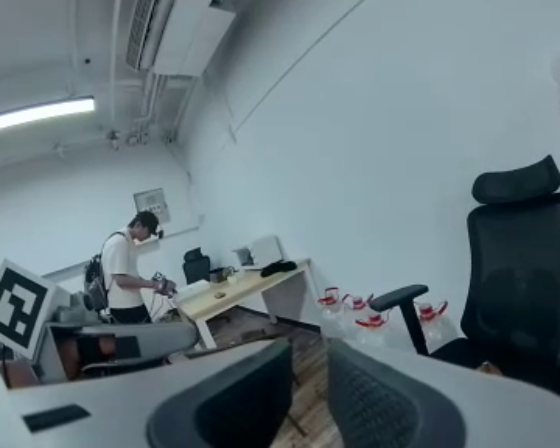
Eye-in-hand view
Prompt: What distance is the spot at pixel (133, 181) from the camera at?
A: 3.37 meters B: 1.89 meters
Response: A

Prompt: From this vantage point, how far off is the spot at pixel (322, 13)?
A: 4.30 meters B: 1.16 meters C: 2.24 meters
Response: B

Prompt: Compared with the spot at pixel (380, 139), is the person at (128, 271) farther from the camera?
A: No B: Yes
Response: B

Prompt: How far is the spot at pixel (521, 237) from where the picture was taken?
A: 0.32 meters B: 0.61 meters
Response: B

Prompt: nearer the camera? the spot at pixel (336, 246) or the spot at pixel (268, 217)
A: the spot at pixel (268, 217) B: the spot at pixel (336, 246)
Response: B

Prompt: Could you estimate how far the spot at pixel (243, 22) is from the camera?
A: 0.56 meters B: 1.78 meters C: 1.00 meters
Response: B

Prompt: Please compute the straight-line distance between the spot at pixel (521, 237) and the person at (128, 271).
A: 2.48 meters B: 1.49 meters
Response: A

